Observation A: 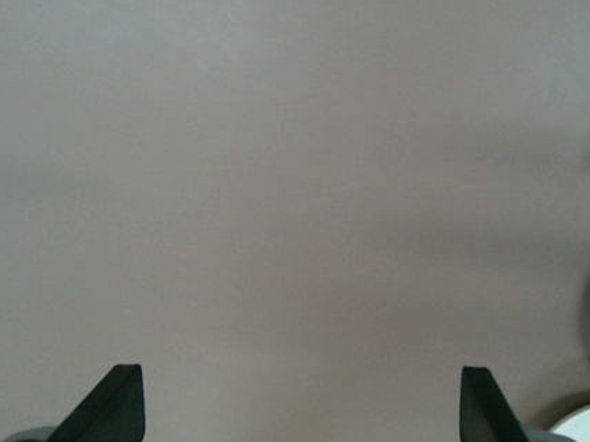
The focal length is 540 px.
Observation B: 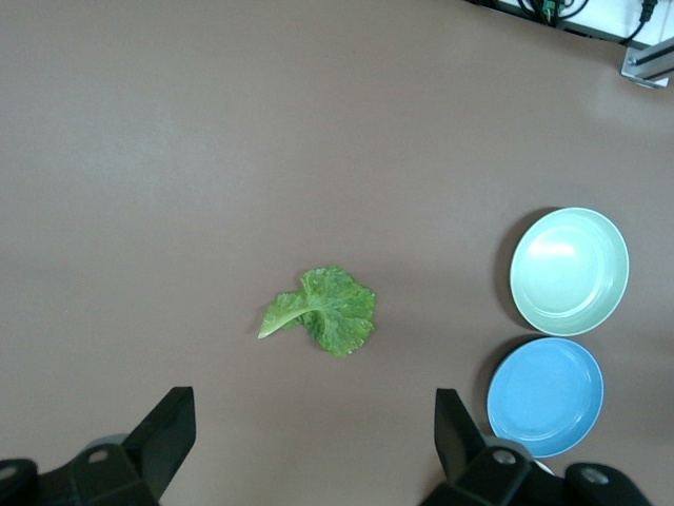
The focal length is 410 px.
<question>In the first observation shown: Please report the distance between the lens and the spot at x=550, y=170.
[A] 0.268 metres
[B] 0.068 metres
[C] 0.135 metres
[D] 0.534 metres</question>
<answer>D</answer>
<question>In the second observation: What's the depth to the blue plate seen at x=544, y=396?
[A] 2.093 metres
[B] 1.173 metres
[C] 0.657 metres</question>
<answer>C</answer>
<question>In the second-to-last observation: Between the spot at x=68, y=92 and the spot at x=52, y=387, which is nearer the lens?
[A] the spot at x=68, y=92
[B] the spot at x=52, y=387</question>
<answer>A</answer>
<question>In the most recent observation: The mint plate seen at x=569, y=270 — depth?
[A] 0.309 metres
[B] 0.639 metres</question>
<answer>B</answer>
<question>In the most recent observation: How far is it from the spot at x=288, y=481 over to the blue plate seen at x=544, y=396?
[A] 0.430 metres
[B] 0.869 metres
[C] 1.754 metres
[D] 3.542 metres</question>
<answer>A</answer>
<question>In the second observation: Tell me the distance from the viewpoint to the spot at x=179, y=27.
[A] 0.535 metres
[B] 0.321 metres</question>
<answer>A</answer>
